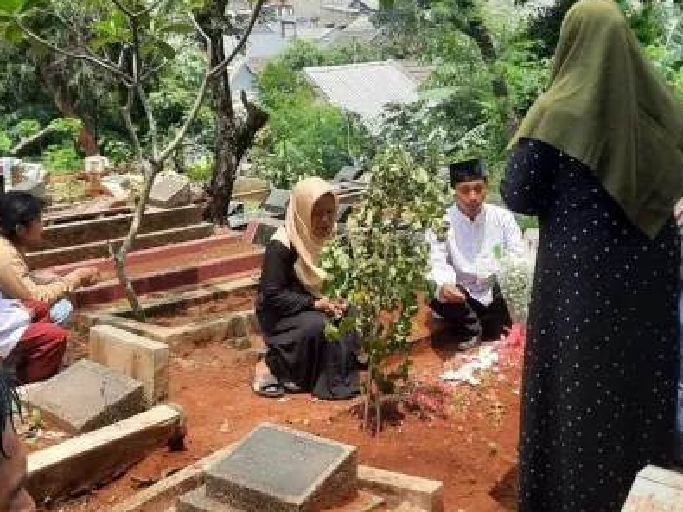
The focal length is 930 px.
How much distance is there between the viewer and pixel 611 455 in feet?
11.0

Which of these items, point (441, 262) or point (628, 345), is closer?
point (628, 345)

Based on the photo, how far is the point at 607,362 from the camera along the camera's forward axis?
328cm

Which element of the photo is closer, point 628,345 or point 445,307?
point 628,345

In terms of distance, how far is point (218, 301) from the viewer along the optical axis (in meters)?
7.14

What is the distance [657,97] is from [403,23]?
2016cm

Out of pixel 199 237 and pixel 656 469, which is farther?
pixel 199 237

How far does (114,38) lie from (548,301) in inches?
176

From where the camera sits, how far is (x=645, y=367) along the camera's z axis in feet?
11.1

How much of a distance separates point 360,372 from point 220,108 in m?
5.18

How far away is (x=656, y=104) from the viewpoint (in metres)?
3.21

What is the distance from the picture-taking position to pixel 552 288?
10.9 feet

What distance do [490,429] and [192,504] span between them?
1.71 m

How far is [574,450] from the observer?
3.33 m

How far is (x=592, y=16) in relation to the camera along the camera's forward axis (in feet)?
10.2

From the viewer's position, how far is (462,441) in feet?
14.8

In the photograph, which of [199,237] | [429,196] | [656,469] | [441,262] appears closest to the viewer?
[656,469]

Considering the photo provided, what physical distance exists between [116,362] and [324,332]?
1181mm

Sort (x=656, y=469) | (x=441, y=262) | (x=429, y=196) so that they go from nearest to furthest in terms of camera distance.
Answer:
(x=656, y=469) → (x=429, y=196) → (x=441, y=262)

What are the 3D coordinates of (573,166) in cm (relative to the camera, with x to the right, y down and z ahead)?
(80, -31, 323)

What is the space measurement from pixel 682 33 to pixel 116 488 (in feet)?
60.8

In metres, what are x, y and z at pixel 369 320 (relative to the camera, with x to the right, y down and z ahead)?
(0.14, 0.33, 4.67)

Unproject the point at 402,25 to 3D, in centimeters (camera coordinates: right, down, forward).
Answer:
(159, -606, 2464)
